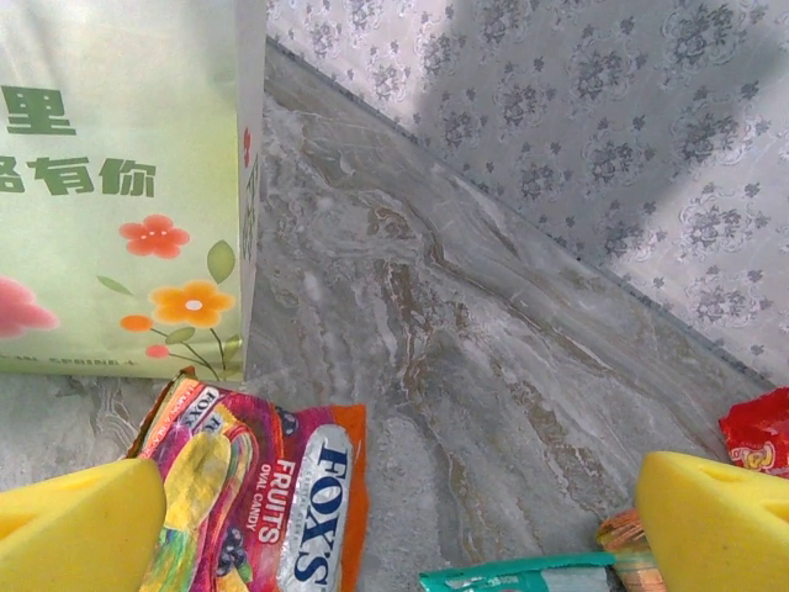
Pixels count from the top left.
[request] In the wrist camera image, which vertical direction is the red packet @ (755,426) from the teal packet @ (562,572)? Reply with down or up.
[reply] Up.
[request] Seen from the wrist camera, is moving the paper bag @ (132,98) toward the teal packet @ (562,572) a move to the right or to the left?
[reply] Right.
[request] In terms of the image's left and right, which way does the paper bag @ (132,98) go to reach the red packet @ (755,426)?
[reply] Right.
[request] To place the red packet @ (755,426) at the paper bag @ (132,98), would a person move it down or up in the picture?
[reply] Up.
